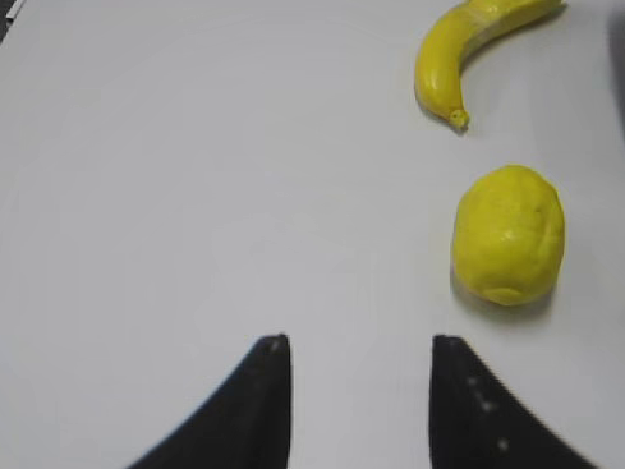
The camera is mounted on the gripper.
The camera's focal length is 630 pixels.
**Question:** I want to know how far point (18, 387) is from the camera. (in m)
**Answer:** That's 0.368 m.

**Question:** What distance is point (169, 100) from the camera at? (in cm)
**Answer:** 49.1 cm from the camera.

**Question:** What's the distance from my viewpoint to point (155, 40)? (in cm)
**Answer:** 53.7 cm from the camera.

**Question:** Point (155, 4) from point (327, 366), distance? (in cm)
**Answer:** Best guess: 38.1 cm.

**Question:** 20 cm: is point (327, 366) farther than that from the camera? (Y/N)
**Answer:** Y.

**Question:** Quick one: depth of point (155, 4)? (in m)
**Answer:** Looks like 0.565 m.

